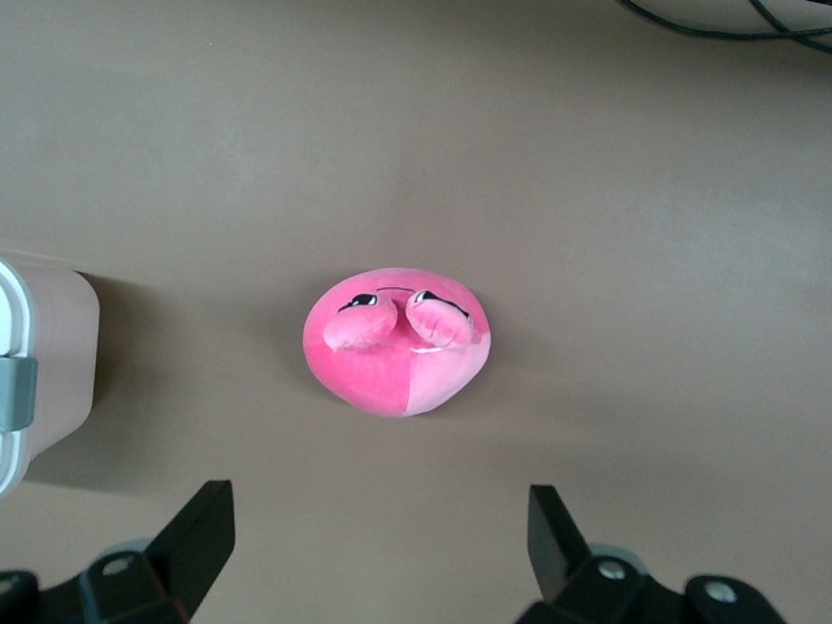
> Can the hand, opened 0.1 meters, get around the toy at (x=397, y=339)?
A. Yes B. No
B. No
> What depth would a depth sensor at the camera report for the toy at (x=397, y=339)?
A. 0.233 meters B. 0.414 meters
B. 0.414 meters
> How far is the box at (x=33, y=377) from me, looking through this camera?
A. 0.436 meters B. 0.270 meters
A. 0.436 meters
